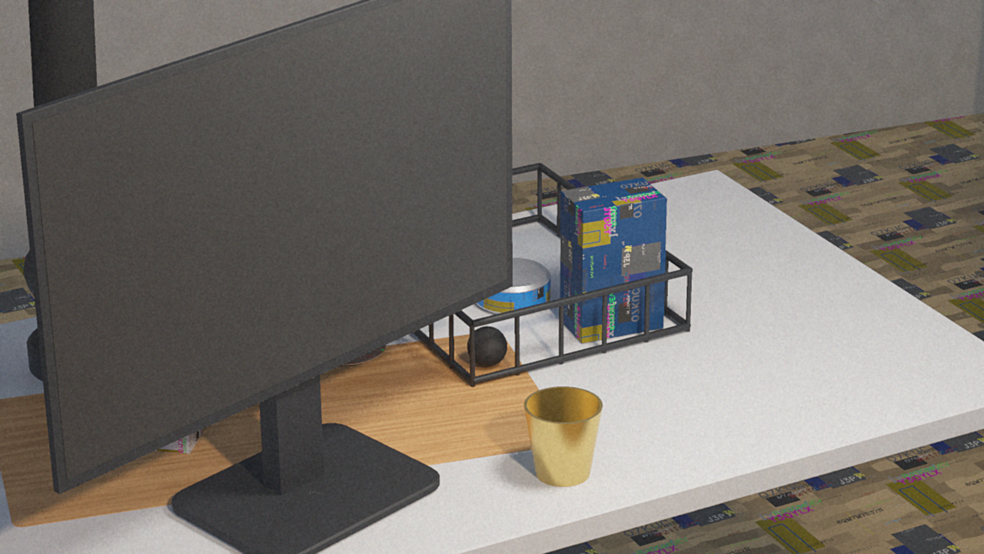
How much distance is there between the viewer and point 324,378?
2.485 meters

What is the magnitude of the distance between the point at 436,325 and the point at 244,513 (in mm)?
445

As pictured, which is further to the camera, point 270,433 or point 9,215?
point 9,215

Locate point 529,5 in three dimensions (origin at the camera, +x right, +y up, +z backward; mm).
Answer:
(78, 568, -4963)

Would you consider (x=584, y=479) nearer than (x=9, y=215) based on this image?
Yes

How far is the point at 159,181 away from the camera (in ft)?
6.587

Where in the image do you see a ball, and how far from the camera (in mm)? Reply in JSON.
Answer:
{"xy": [489, 346], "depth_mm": 2481}

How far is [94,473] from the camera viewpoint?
6.738ft

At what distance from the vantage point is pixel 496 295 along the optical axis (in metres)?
2.605

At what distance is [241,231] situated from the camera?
2095 mm

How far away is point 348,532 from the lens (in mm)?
2198

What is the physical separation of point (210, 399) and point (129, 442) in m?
0.092

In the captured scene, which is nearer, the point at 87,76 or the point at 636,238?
the point at 87,76

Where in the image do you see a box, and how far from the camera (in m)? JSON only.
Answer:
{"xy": [612, 255], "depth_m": 2.521}

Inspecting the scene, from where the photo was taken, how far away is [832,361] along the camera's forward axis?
8.250ft

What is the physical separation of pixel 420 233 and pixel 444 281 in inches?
2.73

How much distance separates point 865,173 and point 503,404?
9.395 feet

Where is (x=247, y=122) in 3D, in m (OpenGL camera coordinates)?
(-0.212, 0.134, -2.062)

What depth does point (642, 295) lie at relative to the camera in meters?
2.556
